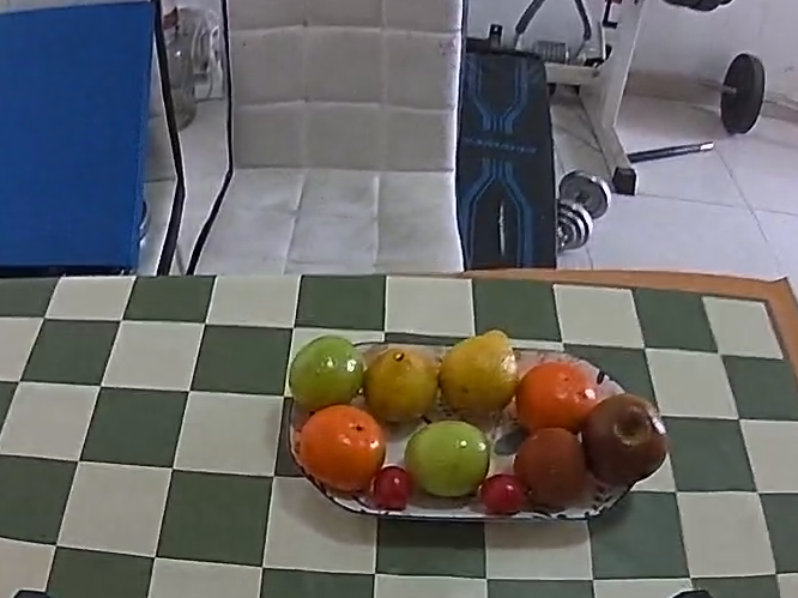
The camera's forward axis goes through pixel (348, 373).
In the camera's frame, with x right, y up, z backward, what is the (x, y, z) position of the yellow pear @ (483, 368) in mm? Answer: (92, 11, -535)
Relative to the camera, what is the 3D location of the dark reddish apple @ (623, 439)? Give three values in mm along the axes x right, y up, z backward. Answer: (182, -38, -481)
